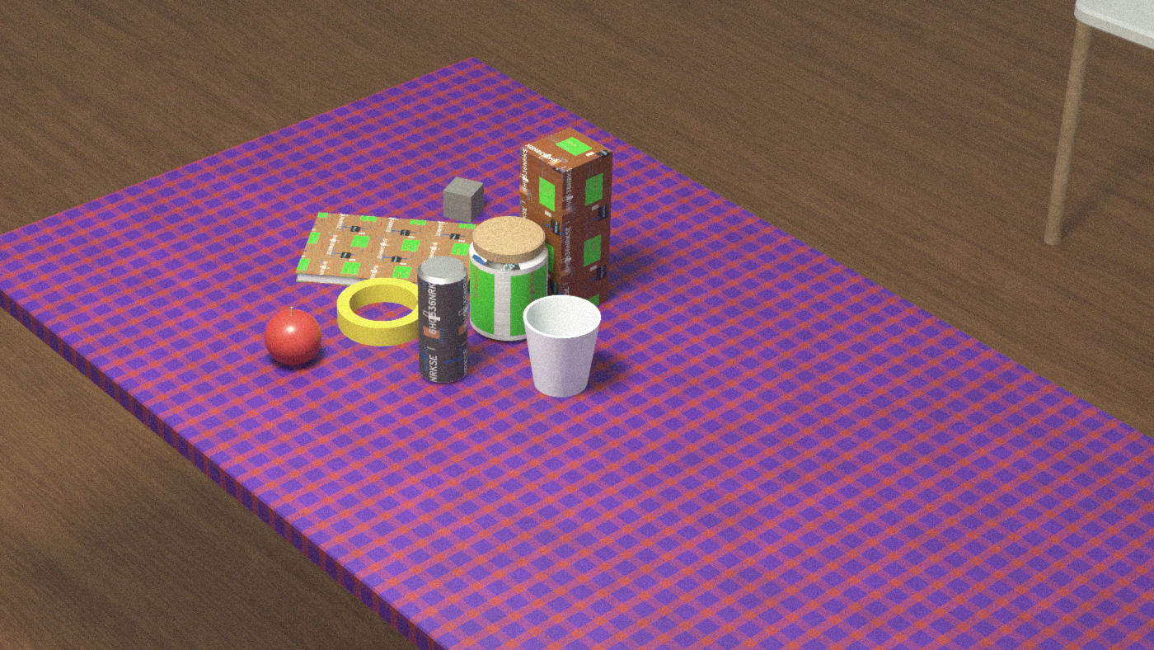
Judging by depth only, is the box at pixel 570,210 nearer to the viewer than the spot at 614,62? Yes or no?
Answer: Yes.
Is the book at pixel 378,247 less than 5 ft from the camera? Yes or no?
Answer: No.
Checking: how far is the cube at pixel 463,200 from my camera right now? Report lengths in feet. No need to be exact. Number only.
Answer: 9
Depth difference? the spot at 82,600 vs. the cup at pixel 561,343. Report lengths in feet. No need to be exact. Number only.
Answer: 3
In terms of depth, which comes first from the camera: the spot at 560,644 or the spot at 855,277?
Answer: spot at 560,644
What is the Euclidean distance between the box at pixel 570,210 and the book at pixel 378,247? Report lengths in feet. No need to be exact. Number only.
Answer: 1
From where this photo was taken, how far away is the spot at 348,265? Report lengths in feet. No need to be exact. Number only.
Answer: 9
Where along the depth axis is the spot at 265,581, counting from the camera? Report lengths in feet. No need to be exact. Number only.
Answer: 11
